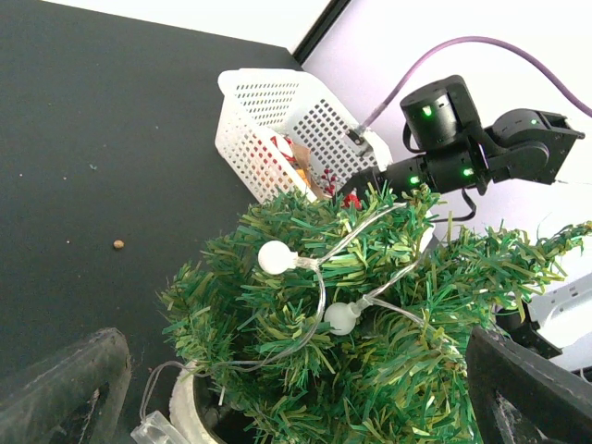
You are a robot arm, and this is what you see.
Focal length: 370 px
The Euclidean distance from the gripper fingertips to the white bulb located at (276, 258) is 7.2 cm.
